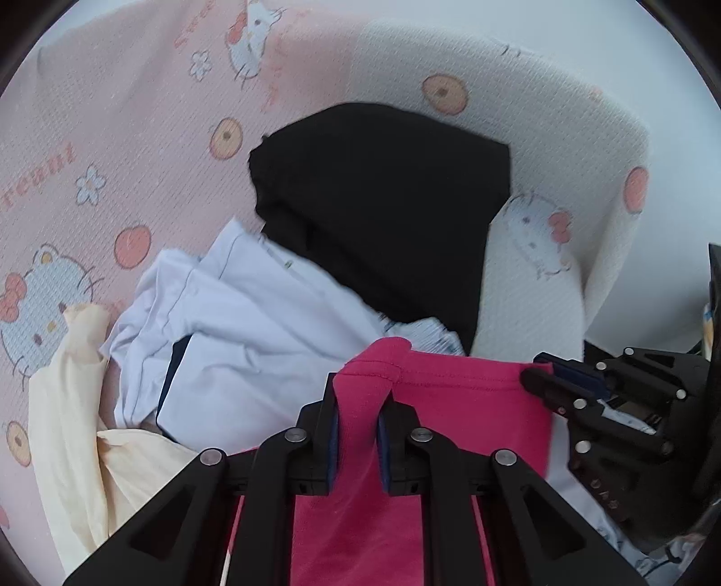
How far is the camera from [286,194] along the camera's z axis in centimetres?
20.0

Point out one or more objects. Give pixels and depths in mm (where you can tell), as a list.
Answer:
- black folded garment [383,203]: 192 mm
- cream garment [68,406]
- pale blue clothes [253,325]: 191 mm

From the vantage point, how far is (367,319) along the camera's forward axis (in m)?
0.18

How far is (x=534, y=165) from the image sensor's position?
24.0cm

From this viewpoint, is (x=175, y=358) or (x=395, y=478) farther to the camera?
(x=175, y=358)

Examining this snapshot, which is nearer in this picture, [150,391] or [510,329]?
[150,391]

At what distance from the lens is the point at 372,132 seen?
0.20 meters

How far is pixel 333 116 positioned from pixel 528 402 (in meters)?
0.27

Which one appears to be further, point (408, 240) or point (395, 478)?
point (408, 240)

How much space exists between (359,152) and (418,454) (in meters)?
0.21

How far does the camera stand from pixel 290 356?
181mm

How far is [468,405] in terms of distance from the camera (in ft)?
0.45

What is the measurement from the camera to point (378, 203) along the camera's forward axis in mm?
192

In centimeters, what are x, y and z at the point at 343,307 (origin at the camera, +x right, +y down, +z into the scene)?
(-1.0, 0.2, 18.6)

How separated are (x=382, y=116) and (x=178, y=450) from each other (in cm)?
32.1

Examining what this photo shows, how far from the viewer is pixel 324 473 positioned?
62 mm

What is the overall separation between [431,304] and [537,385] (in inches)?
3.50

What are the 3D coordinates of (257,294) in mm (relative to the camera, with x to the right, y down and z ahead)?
(-76, -7, 200)
